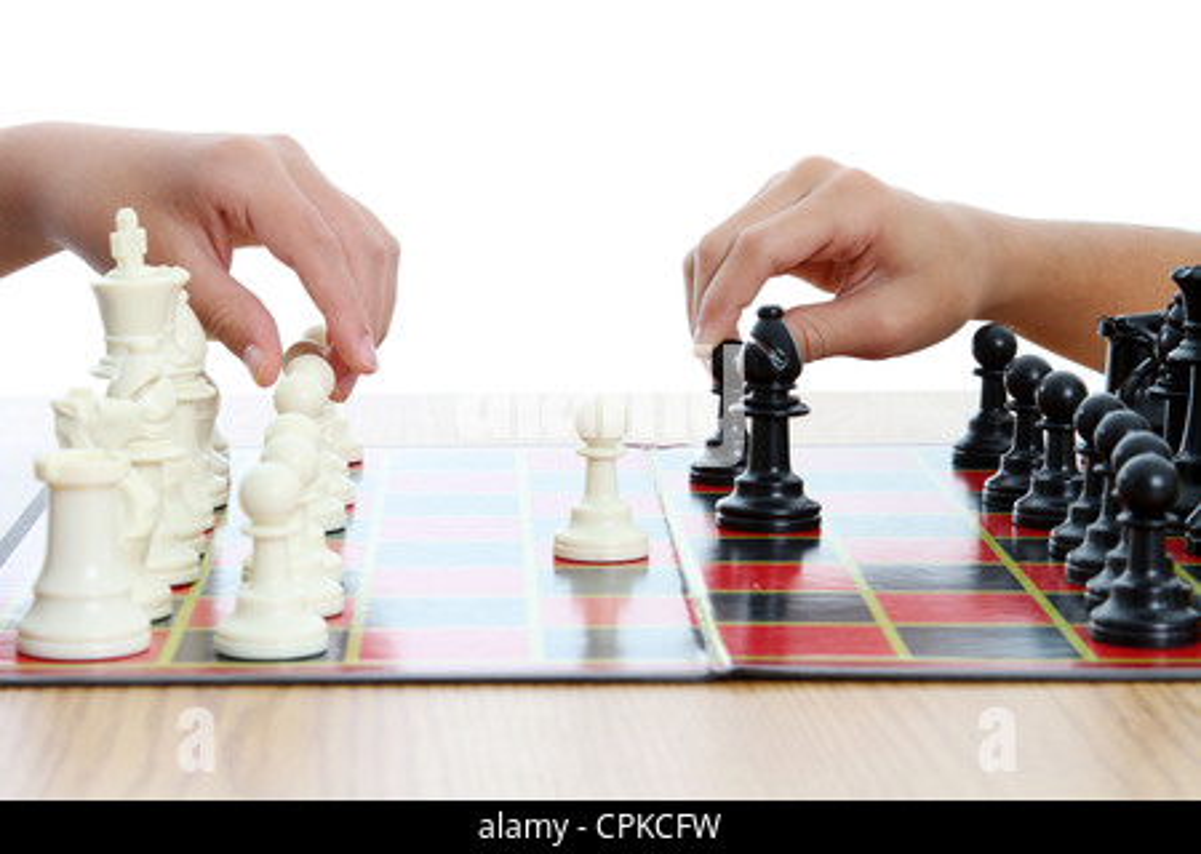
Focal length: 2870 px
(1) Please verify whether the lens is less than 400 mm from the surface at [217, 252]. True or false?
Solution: false
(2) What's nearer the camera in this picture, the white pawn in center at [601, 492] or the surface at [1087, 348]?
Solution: the white pawn in center at [601, 492]
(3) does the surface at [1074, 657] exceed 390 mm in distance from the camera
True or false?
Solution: true
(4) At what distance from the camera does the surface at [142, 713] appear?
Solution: about 669 mm
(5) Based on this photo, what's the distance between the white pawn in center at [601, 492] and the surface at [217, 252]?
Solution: about 210 mm
